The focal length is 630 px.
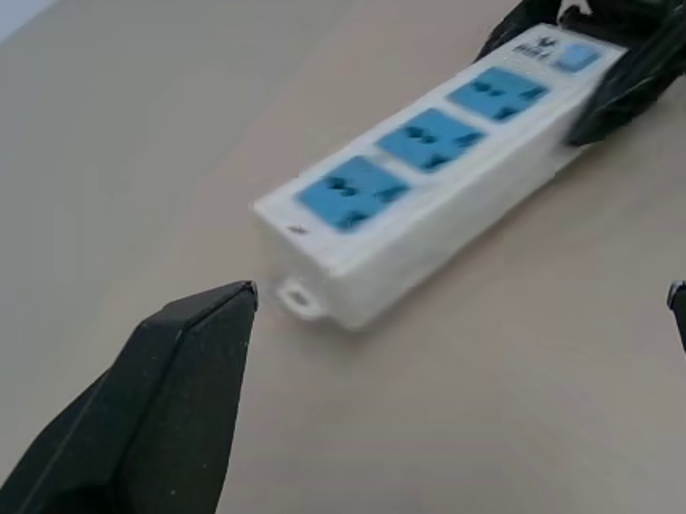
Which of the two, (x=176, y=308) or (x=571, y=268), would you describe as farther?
(x=571, y=268)

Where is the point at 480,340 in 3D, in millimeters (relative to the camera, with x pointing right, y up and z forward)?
(57, -35, 258)

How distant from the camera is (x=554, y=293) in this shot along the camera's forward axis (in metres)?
0.261

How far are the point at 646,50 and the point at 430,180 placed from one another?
4.50 inches

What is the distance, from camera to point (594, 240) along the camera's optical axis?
0.272 meters

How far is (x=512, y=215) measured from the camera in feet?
0.974

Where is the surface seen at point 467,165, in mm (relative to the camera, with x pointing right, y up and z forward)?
(52, 38, 257)

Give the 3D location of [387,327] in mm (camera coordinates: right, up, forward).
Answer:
(20, -31, 276)

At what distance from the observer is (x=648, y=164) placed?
289 millimetres

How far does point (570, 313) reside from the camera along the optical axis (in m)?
0.253

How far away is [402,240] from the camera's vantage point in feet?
0.807

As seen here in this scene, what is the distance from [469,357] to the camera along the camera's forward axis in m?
0.254

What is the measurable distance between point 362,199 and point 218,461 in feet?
0.599

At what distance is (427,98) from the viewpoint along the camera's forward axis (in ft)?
0.975

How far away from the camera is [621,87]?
0.873 ft

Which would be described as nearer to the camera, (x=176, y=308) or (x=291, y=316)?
(x=176, y=308)

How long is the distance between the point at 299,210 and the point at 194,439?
192 mm

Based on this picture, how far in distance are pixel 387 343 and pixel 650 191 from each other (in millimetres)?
140

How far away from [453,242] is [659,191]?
102 mm

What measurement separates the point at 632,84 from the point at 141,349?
0.257 m
